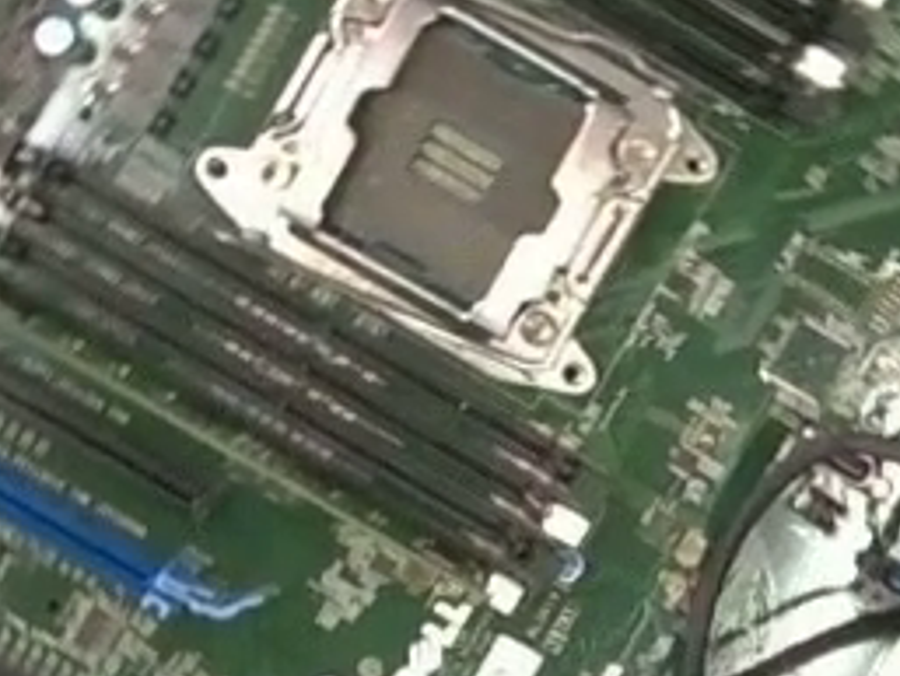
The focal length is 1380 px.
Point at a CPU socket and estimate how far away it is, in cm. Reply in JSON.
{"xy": [464, 155], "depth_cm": 31.5}
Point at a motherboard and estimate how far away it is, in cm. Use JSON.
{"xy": [323, 173], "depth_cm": 30.9}
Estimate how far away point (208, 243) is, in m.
0.315
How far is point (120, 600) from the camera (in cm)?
31.8
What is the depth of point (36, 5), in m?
0.316
